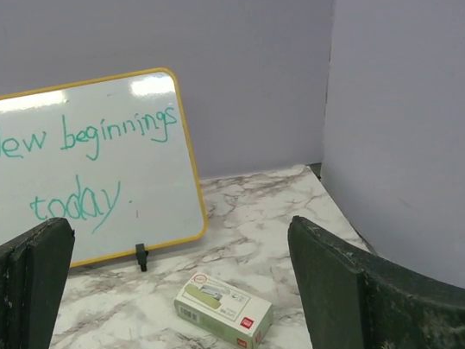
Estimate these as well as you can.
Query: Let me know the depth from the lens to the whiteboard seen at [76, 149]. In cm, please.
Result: It's roughly 57.7 centimetres from the lens.
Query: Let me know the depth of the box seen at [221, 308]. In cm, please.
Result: It's roughly 45.3 centimetres from the lens.
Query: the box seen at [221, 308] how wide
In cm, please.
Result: Probably around 6.1 centimetres.
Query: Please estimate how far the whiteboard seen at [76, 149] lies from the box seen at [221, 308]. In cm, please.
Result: The distance is about 32.0 centimetres.
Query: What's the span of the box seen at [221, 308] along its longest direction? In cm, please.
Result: It's about 11.6 centimetres long.
